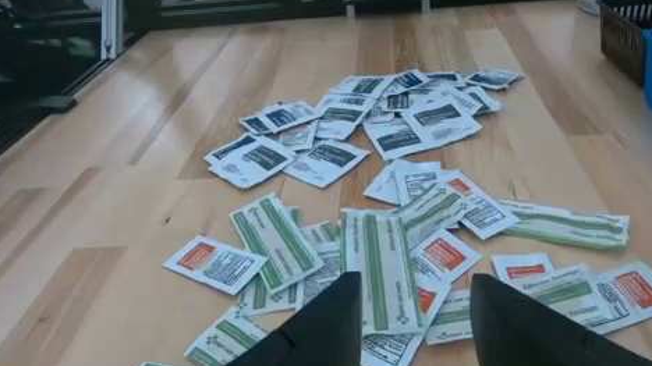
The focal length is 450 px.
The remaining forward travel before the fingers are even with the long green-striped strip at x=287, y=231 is 17cm.
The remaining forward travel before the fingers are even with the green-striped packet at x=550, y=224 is 17cm.
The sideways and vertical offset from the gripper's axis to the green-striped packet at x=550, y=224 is 10cm to the right and 5cm down.
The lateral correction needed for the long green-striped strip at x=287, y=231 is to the left.
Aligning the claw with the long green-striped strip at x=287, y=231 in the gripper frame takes 7cm to the left and 6cm down.
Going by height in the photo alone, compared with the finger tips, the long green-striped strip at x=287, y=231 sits higher.
